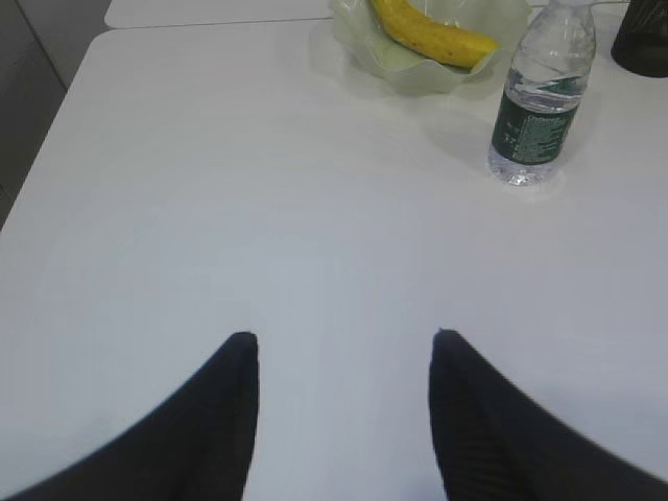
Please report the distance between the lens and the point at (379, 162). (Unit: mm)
489 mm.
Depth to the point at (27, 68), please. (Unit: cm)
112.1 cm.
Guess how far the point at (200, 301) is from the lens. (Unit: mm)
400 mm.
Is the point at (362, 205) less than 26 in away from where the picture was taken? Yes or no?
Yes.
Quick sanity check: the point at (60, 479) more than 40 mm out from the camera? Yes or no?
Yes.
